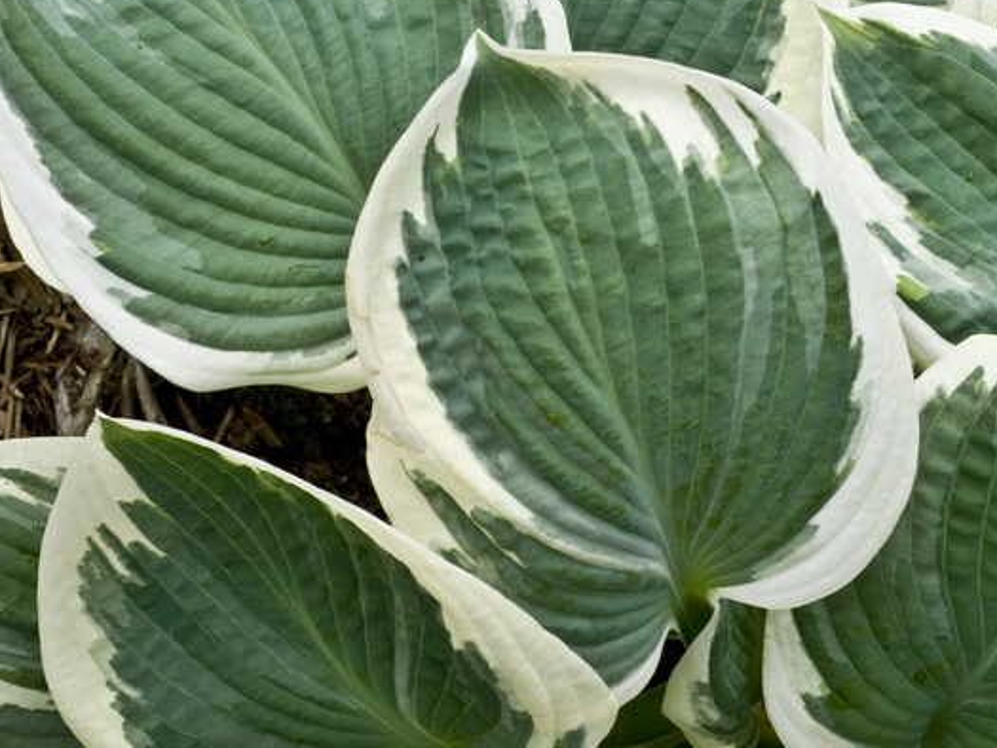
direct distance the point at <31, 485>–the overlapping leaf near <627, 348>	0.20 m
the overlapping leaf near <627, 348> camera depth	0.61 m
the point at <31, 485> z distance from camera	0.68 m
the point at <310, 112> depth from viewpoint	0.67 m
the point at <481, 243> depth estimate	0.60 m
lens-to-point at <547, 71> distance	0.59 m
